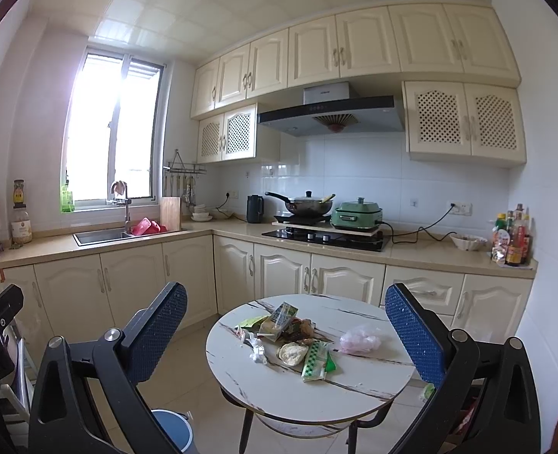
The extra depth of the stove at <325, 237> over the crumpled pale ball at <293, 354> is 2.8 feet.
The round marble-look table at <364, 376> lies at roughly 1.4 feet from the camera.
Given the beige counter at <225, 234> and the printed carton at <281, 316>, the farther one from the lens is the beige counter.
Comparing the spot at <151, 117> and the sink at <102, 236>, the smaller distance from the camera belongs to the sink at <102, 236>.
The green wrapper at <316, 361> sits 1.5 feet from the camera.
